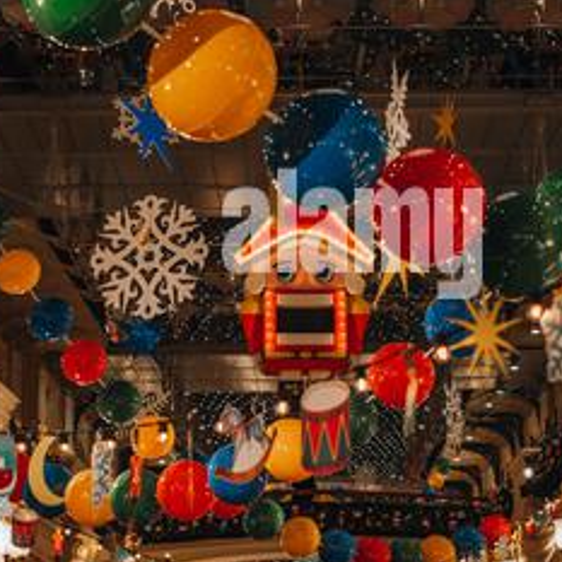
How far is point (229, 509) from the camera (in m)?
13.676
